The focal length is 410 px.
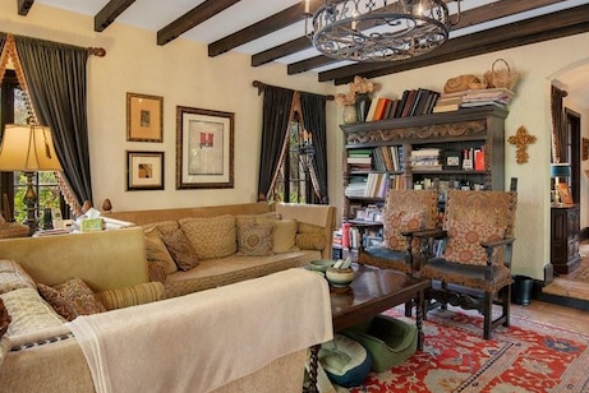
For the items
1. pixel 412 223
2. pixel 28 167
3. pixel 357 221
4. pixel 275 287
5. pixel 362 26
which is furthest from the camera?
pixel 357 221

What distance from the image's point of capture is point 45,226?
282 cm

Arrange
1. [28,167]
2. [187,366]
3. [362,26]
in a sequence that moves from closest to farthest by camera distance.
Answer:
[187,366] < [28,167] < [362,26]

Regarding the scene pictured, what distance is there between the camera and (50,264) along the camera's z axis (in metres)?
2.21

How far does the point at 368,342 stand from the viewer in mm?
2642

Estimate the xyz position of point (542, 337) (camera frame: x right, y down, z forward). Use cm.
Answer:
(188, 107, 324)

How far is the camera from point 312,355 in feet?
6.99

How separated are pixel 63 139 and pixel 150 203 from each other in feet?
3.24

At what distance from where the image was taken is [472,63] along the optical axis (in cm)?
448

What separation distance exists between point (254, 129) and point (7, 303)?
3756 mm

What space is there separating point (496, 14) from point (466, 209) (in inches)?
66.1

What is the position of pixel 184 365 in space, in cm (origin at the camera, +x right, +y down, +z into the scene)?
(-28, 43, 106)

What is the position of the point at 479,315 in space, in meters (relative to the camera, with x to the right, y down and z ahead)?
(1.63, 1.05, 3.74)

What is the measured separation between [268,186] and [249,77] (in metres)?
1.32

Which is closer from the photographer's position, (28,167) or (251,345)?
(251,345)

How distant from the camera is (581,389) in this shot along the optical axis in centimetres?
249

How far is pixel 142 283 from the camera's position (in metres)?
2.54

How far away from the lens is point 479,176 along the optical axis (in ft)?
14.8

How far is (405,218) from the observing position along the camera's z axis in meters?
4.07

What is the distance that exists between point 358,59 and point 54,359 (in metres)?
2.24

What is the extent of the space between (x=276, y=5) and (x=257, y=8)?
0.17 metres

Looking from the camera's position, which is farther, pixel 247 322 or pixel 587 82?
pixel 587 82

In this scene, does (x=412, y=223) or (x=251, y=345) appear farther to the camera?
(x=412, y=223)
